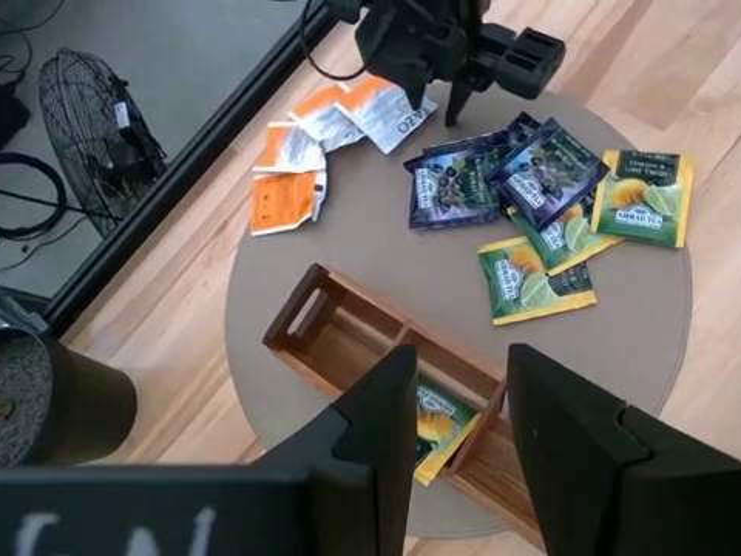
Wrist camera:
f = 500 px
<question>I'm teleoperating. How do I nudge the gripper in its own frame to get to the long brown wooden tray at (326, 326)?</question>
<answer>Left by 8.6 centimeters; down by 11.7 centimeters; forward by 27.2 centimeters.</answer>
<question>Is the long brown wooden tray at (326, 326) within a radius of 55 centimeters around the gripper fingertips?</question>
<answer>Yep.</answer>
